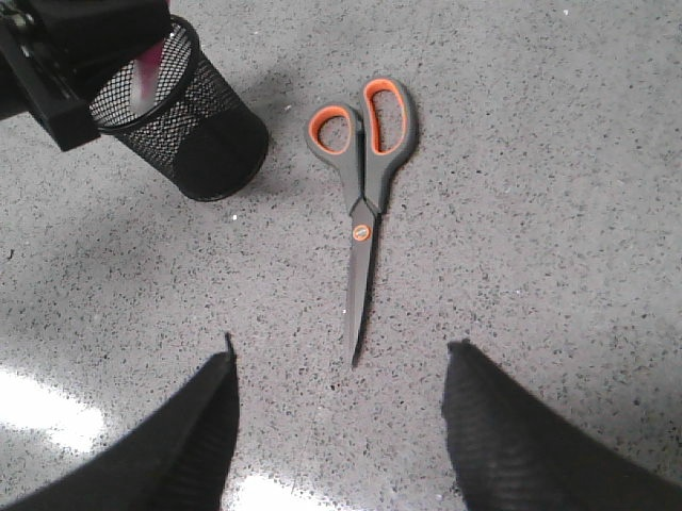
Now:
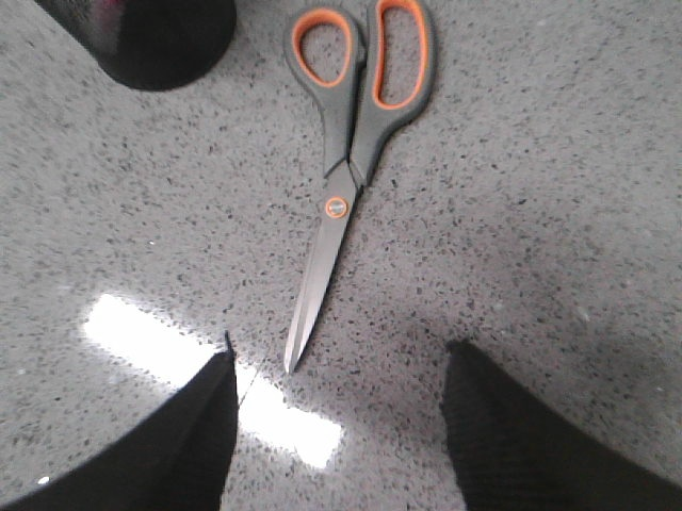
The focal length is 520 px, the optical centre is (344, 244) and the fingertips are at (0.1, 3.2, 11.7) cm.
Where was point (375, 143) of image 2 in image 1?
[381, 179]
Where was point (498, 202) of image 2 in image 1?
[488, 196]
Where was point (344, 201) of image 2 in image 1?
[366, 226]
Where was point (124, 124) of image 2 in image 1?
[207, 224]
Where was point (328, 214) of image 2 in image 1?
[356, 238]
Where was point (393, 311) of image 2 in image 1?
[424, 299]
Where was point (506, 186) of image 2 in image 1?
[492, 183]
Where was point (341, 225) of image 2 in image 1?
[367, 244]
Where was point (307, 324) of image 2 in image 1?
[356, 323]
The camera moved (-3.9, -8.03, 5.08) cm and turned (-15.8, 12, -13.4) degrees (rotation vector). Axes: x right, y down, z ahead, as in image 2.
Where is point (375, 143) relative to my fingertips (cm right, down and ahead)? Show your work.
In image 1: (381, 179)
Lens distortion: small
With the camera's turn undone = (381, 179) rotated by (15.8, -12, 13.4) degrees = (304, 23)
Parallax in y = 23 − 143 = -120 px
Pixels from centre = 23 − 244 = -221 px
Depth = (focal length × move down − pixels from centre × move ahead) ÷ parallax = (520 × (-8.03) − (-221) × 5.08) ÷ (-120) = (-4175.6 − (-1122.68)) ÷ (-120) = -3052.92 ÷ (-120) = 25.4 cm
Right of the camera = (x − centre x) × depth ÷ focal length = (375 − 344) × 25.4 ÷ 520 = 1.5 cm
Down from the camera = (y − centre y) × depth ÷ focal length = (143 − 244) × 25.4 ÷ 520 = -4.9 cm
From the fingertips = (right, down, depth) − fingertips = (1.5, -4.9, 25.4) − (0.1, 3.2, 11.7) = (1.4, -8.1, 13.7) cm
Would closing now pinch that exact spot? no
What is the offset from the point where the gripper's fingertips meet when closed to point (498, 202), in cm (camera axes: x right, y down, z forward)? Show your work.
In image 1: (488, 196)
Lens distortion: small
With the camera's turn undone = (488, 196) rotated by (15.8, -12, 13.4) degrees = (405, 73)
Parallax in y = 73 − 202 = -129 px
Pixels from centre = 73 − 244 = -171 px
Depth = (focal length × move down − pixels from centre × move ahead) ÷ parallax = (520 × (-8.03) − (-171) × 5.08) ÷ (-129) = (-4175.6 − (-868.68)) ÷ (-129) = -3306.92 ÷ (-129) = 25.6 cm
Right of the camera = (x − centre x) × depth ÷ focal length = (498 − 344) × 25.6 ÷ 520 = 7.6 cm
Down from the camera = (y − centre y) × depth ÷ focal length = (202 − 244) × 25.6 ÷ 520 = -2.1 cm
From the fingertips = (right, down, depth) − fingertips = (7.6, -2.1, 25.6) − (0.1, 3.2, 11.7) = (7.5, -5.3, 13.9) cm
Would closing now pinch that exact spot? no
